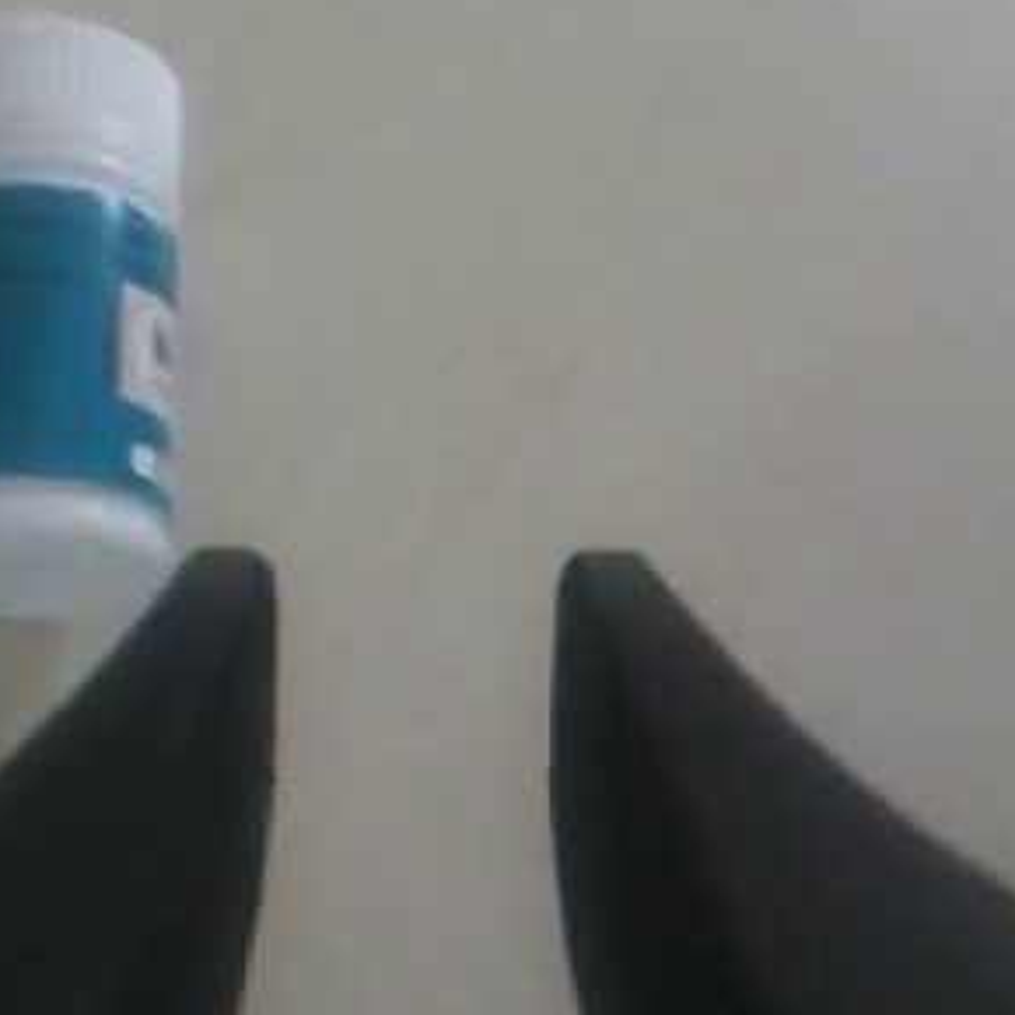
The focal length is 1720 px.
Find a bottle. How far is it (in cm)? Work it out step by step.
Pixel: (26, 393)
Opposite edges: (18, 617), (29, 16)
Apparent size = √((29 − 18)² + (617 − 16)²) = 601 px
Real size ≈ 7.8 cm
Distance from the camera = focal length × real size / apparent size = 1720 × 7.8 / 601 = 22.3 cm
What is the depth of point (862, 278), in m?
0.28
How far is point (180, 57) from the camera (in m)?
0.27
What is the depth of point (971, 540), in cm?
25.8
